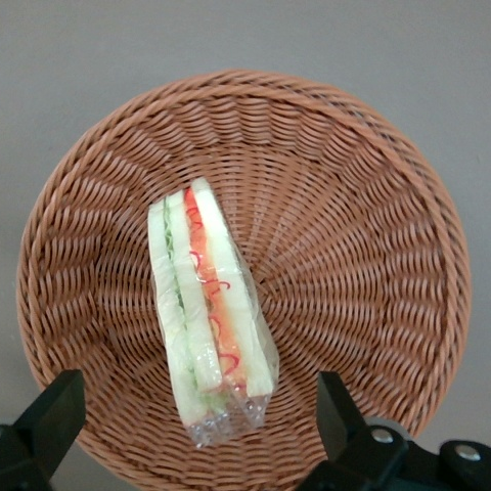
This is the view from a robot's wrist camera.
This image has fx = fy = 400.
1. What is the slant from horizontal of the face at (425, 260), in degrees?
62
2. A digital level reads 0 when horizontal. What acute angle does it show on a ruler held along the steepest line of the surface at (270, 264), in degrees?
2
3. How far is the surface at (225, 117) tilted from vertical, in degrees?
29
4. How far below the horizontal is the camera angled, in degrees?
83
